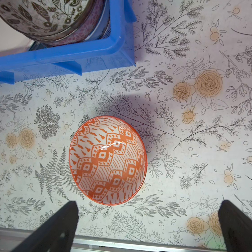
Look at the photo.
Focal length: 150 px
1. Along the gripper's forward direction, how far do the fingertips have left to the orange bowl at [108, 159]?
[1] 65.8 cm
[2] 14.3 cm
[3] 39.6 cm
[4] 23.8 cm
2
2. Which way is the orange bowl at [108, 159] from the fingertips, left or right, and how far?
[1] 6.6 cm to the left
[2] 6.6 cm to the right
1
